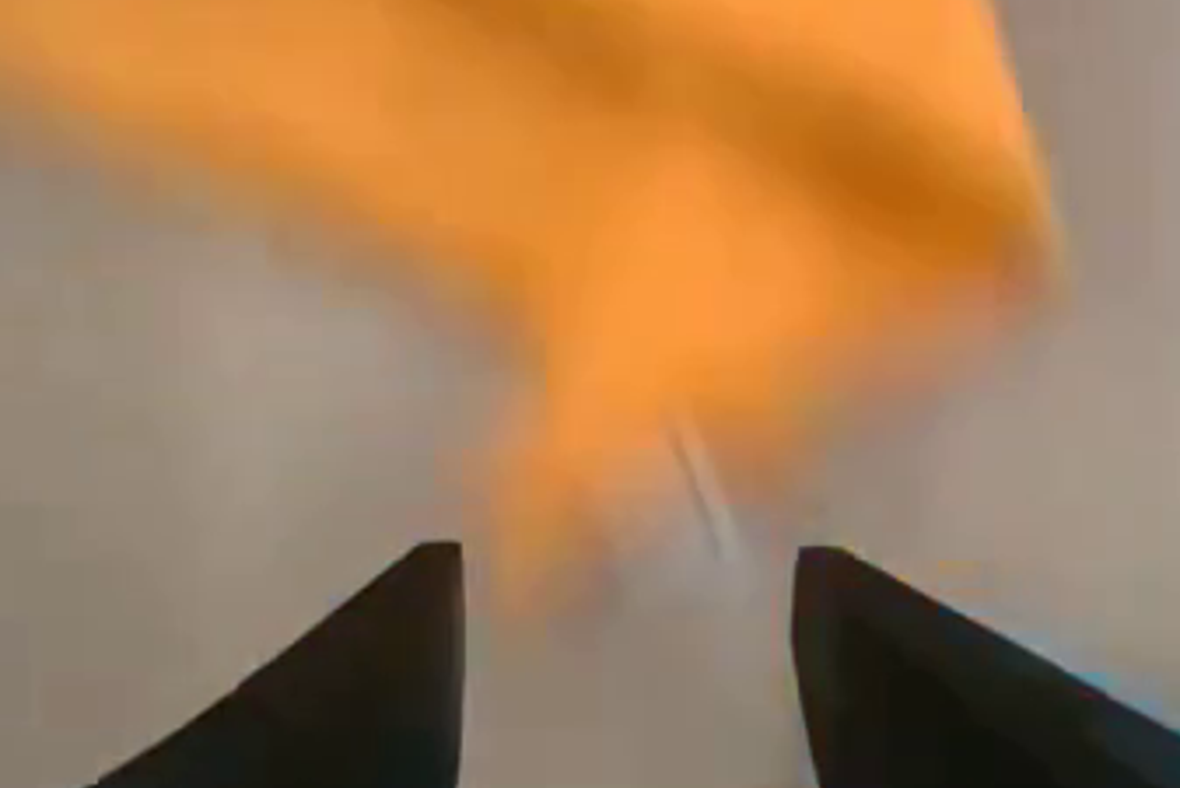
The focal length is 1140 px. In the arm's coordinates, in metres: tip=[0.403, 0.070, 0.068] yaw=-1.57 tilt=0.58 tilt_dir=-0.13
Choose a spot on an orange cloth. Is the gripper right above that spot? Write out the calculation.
Orange cloth: pixel (558, 19)
Going straight down, the gripper lands at: (572, 624)
Error right in the image ≈ -0.004 m
Error up in the image ≈ 0.102 m
Image right, in the arm's axes = (cos(yaw), sin(yaw)) = (cos(-1.57), sin(-1.57)) = (0.001, -1.000)
Image up, in the arm's axes = (-sin(yaw), cos(yaw)) = (1.000, 0.001)
Move = error right · image right + error up · image up = -0.004 · (0.001, -1.000) + 0.102 · (1.000, 0.001) = (0.102, 0.004) m
New position = tip + move = (0.403, 0.070) + (0.102, 0.004) = (0.505, 0.074) m
Distance to move = √(0.102² + 0.004²) = 0.102 m
Lined up (within 0.02 m)? 0.102 ≥ 0.02, so no
